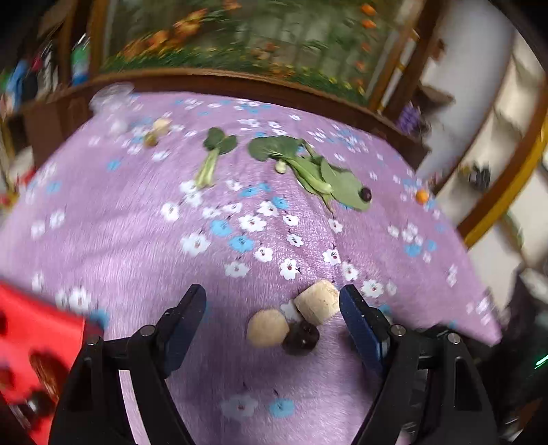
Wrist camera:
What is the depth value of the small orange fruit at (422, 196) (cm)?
38.6 cm
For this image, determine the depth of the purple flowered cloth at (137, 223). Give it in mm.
182 mm
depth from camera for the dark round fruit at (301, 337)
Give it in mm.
137 mm
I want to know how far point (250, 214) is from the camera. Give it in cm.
22.8 cm
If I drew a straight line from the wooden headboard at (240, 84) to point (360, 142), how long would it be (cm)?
79.6 cm
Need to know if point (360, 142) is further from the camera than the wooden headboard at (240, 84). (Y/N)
N
